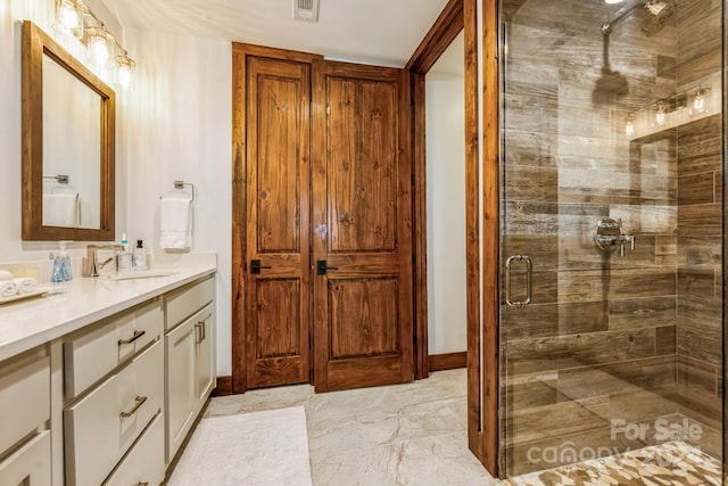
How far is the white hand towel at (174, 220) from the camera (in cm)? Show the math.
Endpoints: (176, 196), (175, 250)
Real size ≈ 34.7 cm
Size in pixels = √((176 - 175)² + (250 - 196)²) = 54 px
Focal length ≈ 320 px
Depth = focal length × real size / size in pixels = 320 × 34.7 / 54 = 205.6 cm
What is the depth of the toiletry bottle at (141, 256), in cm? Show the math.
Endpoints: (140, 239), (140, 270)
Real size ≈ 19.6 cm
Size in pixels = 270 - 239 = 31 px
Depth = focal length × real size / size in pixels = 320 × 19.6 / 31 = 202.3 cm
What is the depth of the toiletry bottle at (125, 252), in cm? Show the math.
Endpoints: (125, 233), (124, 271)
Real size ≈ 23.0 cm
Size in pixels = √((125 - 124)² + (271 - 233)²) = 38 px
Depth = focal length × real size / size in pixels = 320 × 23.0 / 38 = 193.7 cm
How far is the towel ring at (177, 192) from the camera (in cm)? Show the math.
Endpoints: (160, 195), (195, 198)
Real size ≈ 23.9 cm
Size in pixels = √((195 - 160)² + (198 - 195)²) = 35 px
Depth = focal length × real size / size in pixels = 320 × 23.9 / 35 = 218.5 cm
